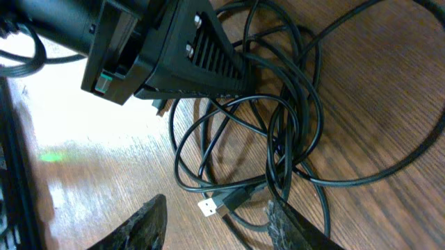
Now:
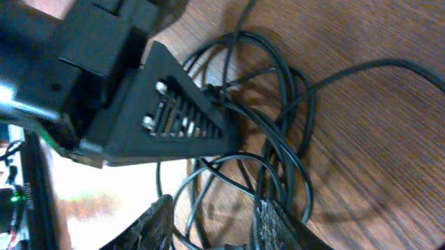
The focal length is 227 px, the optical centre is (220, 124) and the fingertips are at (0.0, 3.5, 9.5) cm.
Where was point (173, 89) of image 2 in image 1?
[203, 28]
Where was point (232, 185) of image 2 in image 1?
[245, 125]
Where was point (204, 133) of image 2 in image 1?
[226, 73]
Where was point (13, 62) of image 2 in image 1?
out of view
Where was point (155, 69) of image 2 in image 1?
[193, 2]
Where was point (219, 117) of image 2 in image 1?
[240, 61]
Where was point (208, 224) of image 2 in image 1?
[217, 167]
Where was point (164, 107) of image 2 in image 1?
[196, 42]
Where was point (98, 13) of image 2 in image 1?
out of view
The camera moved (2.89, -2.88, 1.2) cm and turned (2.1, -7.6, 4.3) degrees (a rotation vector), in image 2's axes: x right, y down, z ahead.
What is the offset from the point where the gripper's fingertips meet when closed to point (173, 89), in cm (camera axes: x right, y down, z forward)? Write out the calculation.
In image 1: (203, 28)
Lens distortion: small
Corrected for the turn = (203, 28) rotated by (-2.1, 7.6, -4.3) degrees = (226, 38)
Disparity in x = 226 − 173 = 53 px
Pixels from centre = 226 − 220 = 6 px
Depth = (focal length × move right − pixels from centre × move ahead) ÷ disparity = (227 × 2.89 − 6 × 1.2) ÷ 53 = (656.03 − 7.2) ÷ 53 = 648.83 ÷ 53 = 12.2 cm
Right of the camera = (x − centre x) × depth ÷ focal length = (173 − 220) × 12.2 ÷ 227 = -2.5 cm
Down from the camera = (y − centre y) × depth ÷ focal length = (89 − 124) × 12.2 ÷ 227 = -1.9 cm
From the fingertips = (right, down, depth) − fingertips = (-2.5, -1.9, 12.2) − (0.0, 3.5, 9.5) = (-2.5, -5.4, 2.7) cm
Would closing now pinch that exact spot? no
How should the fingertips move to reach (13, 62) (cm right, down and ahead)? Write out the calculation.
In image 1: out of view, so can't triangulate
Depth by eye ≈ 8.2 cm
Right of the camera = (x − centre x) × depth ÷ focal length = (13 − 220) × 8.2 ÷ 227 = -7.5 cm
Down from the camera = (y − centre y) × depth ÷ focal length = (62 − 124) × 8.2 ÷ 227 = -2.2 cm
From the fingertips = (right, down, depth) − fingertips = (-7.5, -2.2, 8.2) − (0.0, 3.5, 9.5) = (-7.5, -5.7, -1.3) cm
Would closing now pinch that exact spot? no
